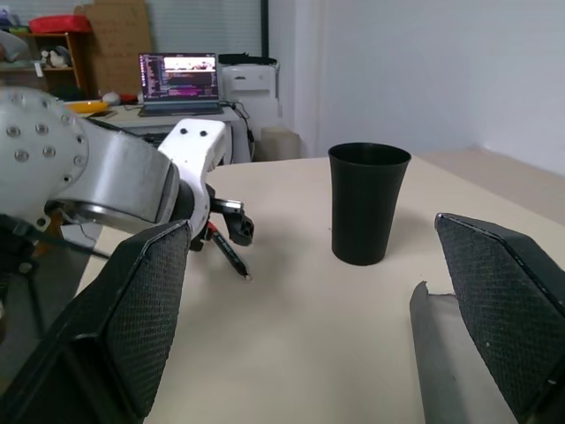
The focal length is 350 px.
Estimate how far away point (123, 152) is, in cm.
19.8
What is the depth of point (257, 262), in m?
0.37
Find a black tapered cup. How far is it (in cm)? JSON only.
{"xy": [354, 220], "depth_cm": 34.4}
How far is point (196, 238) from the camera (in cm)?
29.7
